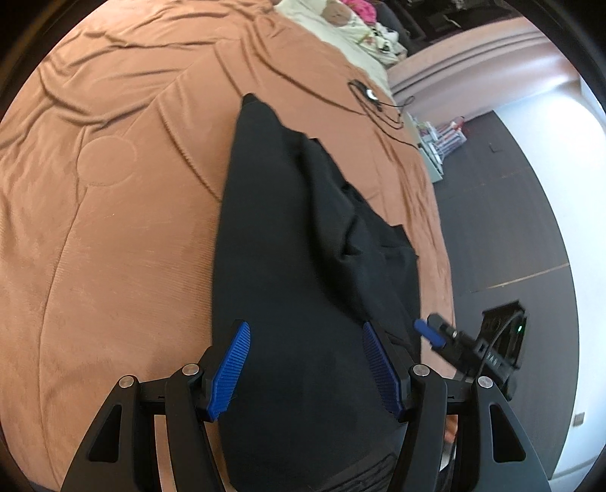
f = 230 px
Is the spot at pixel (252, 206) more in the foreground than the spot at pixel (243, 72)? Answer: Yes.
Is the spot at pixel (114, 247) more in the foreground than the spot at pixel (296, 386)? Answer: Yes.
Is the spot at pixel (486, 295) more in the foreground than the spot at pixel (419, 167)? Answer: No.
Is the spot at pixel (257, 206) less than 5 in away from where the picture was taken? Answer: No.
